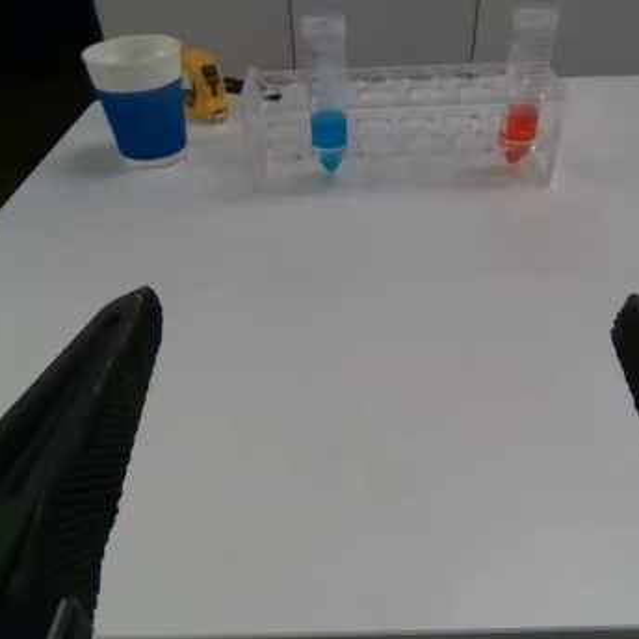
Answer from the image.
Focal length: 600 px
Operator: How far should the jaws open to grab the blue-banded paper cup at (132, 64), in meters? Answer in a sentence.
Robot: It's about 0.063 metres across.
Operator: Longest visible extent of the blue-banded paper cup at (132, 64), in meters? Tell me briefly.
Robot: Probably 0.108 metres.
Operator: Guess how far the blue-banded paper cup at (132, 64) is from the lens. [meters] Tell me briefly.
Robot: Around 0.455 metres.
